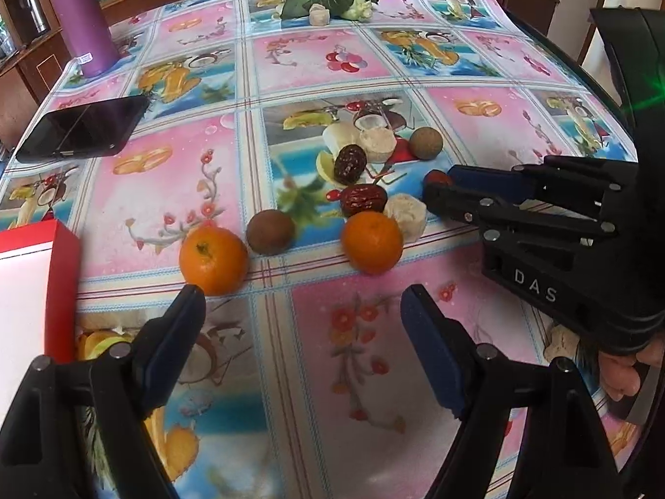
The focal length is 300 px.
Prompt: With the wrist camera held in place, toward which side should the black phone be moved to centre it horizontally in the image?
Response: right

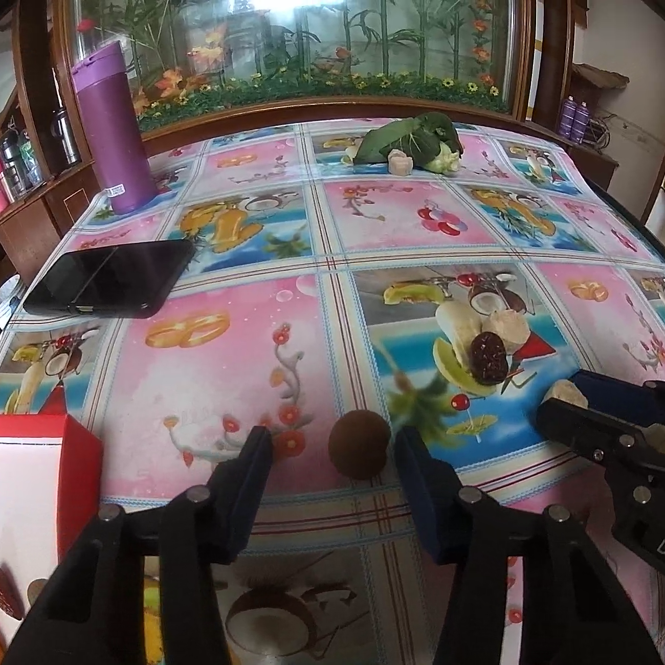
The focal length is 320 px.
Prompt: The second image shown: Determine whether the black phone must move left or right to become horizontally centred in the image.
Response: right

